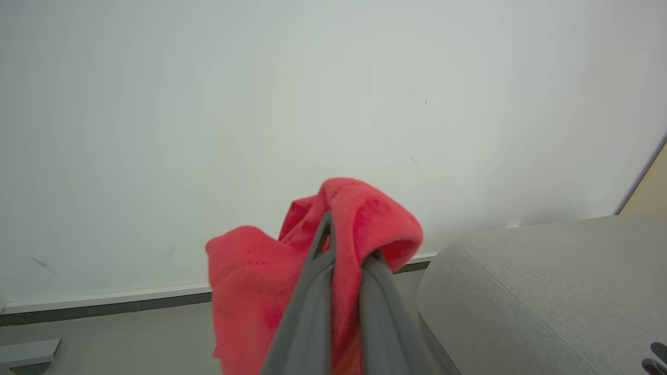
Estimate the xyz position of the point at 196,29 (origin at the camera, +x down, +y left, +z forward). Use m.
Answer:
(-0.284, 0.247, 0.477)

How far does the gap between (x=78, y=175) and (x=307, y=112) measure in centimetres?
48.3

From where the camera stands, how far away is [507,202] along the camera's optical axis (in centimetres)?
99.5

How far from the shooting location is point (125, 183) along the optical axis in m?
0.547

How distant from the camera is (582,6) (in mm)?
707

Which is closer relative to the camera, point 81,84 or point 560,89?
point 81,84

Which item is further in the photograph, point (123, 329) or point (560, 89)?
point (560, 89)

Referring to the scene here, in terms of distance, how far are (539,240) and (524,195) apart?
1.575ft

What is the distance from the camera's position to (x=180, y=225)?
0.625 m

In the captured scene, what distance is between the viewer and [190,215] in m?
0.622

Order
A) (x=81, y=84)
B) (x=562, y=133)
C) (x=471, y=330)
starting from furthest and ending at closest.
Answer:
(x=562, y=133) > (x=471, y=330) > (x=81, y=84)

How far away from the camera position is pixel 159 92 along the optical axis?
19.69 inches

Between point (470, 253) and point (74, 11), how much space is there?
871mm

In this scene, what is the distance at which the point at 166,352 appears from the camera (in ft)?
1.970

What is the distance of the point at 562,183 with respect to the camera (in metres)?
1.057

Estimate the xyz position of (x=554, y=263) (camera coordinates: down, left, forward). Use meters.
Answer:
(0.162, -0.468, 0.528)

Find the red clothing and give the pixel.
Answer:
[272, 283]

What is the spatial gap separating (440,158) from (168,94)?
2.308 ft
